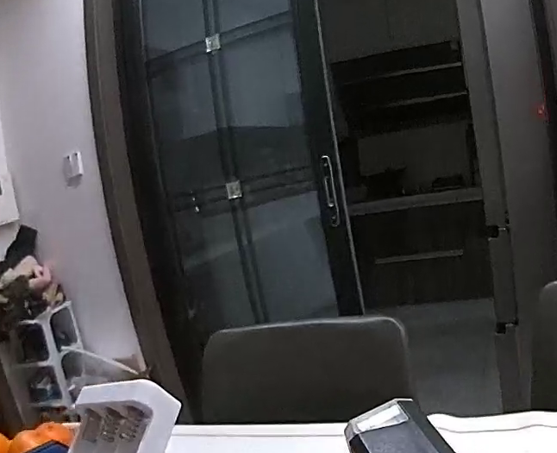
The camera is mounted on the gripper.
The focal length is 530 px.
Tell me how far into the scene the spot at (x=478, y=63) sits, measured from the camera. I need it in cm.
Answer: 150.7 cm.
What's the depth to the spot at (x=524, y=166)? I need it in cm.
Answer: 147.1 cm.
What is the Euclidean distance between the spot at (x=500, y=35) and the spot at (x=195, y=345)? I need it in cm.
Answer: 147.3 cm.
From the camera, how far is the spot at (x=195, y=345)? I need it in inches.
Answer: 76.0 in.
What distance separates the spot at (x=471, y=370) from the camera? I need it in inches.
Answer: 89.9 in.
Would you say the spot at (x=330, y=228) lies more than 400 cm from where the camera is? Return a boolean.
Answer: False
